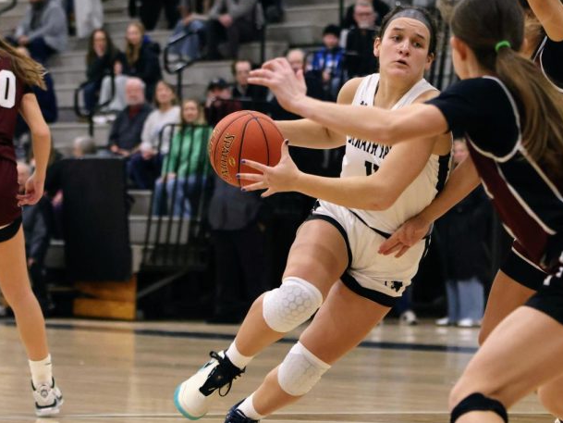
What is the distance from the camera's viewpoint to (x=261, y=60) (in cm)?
1775

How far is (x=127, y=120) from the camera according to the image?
55.0 feet

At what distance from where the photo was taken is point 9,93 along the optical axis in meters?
7.00

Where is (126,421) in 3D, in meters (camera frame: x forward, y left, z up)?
(6.74, 0.64, -0.87)

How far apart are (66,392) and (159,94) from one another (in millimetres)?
8521

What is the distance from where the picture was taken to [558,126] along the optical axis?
389 cm

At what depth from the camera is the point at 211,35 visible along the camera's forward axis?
18225 millimetres

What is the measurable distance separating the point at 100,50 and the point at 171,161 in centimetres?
330

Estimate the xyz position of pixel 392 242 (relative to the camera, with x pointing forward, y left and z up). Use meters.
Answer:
(5.16, -0.36, -0.10)

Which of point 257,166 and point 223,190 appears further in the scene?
point 223,190

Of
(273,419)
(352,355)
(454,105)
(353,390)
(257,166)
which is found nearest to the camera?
(454,105)

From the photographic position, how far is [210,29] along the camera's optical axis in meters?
18.2

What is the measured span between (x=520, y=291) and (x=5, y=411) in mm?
2748

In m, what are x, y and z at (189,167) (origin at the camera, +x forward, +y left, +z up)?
(15.67, 0.90, 0.42)

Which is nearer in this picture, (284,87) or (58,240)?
(284,87)

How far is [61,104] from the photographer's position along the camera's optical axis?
2044cm

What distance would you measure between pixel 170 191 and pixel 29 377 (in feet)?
24.1

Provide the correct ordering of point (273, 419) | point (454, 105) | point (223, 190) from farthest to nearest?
point (223, 190)
point (273, 419)
point (454, 105)

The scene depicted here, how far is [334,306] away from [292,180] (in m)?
1.19

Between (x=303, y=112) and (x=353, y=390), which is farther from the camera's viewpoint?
(x=353, y=390)

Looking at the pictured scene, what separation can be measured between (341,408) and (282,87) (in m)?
3.58

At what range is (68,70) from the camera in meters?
20.8

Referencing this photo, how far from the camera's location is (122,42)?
2128cm
